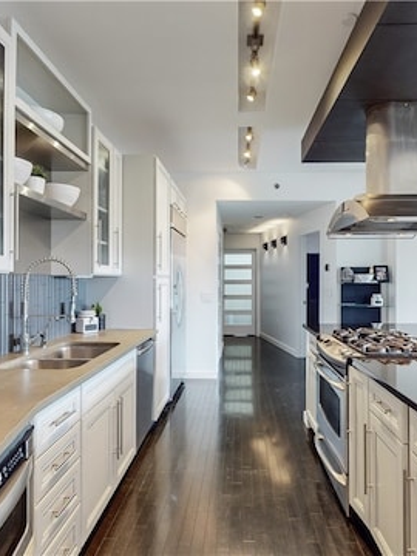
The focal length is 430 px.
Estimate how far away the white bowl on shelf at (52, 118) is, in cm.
244.7
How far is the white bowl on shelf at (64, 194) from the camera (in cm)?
267.8
